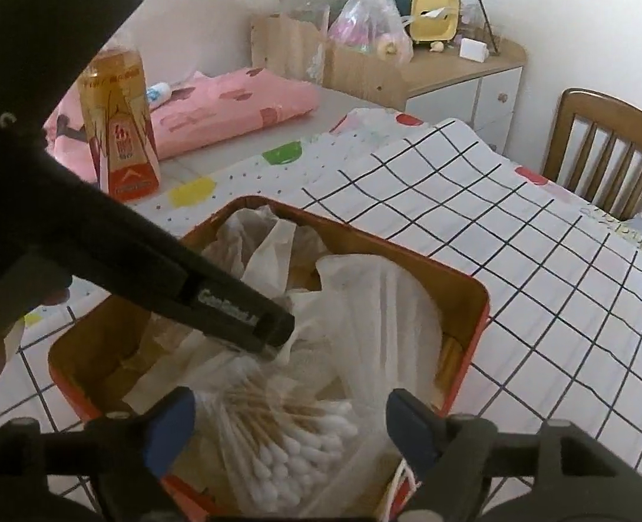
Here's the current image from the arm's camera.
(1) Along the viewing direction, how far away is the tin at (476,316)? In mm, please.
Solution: It's about 244 mm away.
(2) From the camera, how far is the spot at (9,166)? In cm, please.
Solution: 8.6 cm from the camera.
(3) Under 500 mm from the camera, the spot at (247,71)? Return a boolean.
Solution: False
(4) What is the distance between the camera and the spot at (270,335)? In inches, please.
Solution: That's 5.8 in.
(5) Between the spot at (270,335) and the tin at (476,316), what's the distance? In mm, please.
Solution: I'd say 145 mm.
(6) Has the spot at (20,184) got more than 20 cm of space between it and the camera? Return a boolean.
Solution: False
